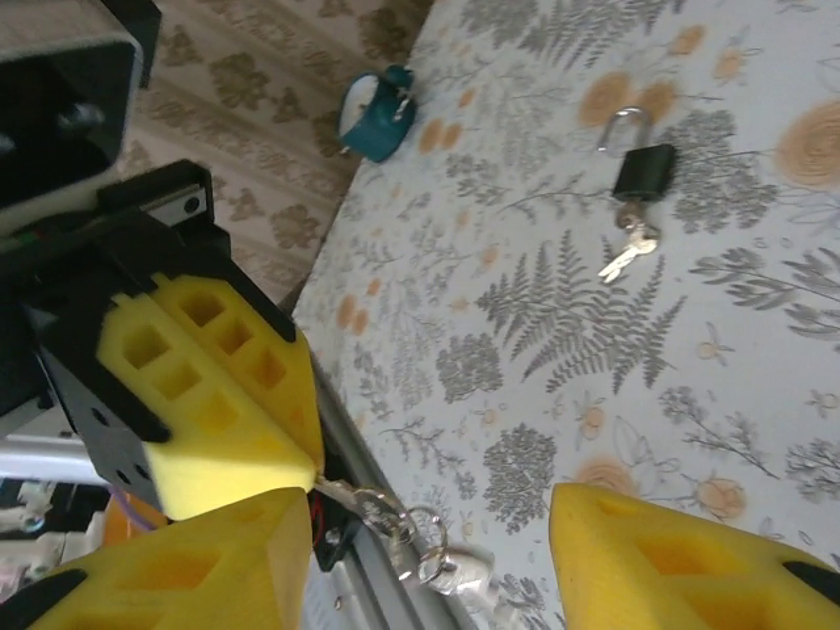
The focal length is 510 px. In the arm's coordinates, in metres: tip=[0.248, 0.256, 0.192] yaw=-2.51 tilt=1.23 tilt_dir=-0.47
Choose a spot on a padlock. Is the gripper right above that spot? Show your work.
Padlock: pixel (642, 169)
Spot straight below the gripper: (806, 564)
Error right in the image ~ -0.002 m
Error up in the image ~ 0.199 m
Image right, in the arm's axes = (cos(yaw), sin(yaw)) = (cos(-2.51), sin(-2.51)) = (-0.807, -0.590)
Image up, in the arm's axes = (-sin(yaw), cos(yaw)) = (0.590, -0.807)
Move = error right * image right + error up * image up = -0.002 * (-0.807, -0.590) + 0.199 * (0.590, -0.807) = (0.119, -0.159) m
Goal = tip + move = (0.248, 0.256) + (0.119, -0.159) = (0.367, 0.097) m
Distance to move = sqrt(0.119**2 + (-0.159)**2) = 0.199 m
Lined up (within 0.02 m)? 0.199 >= 0.02, so no
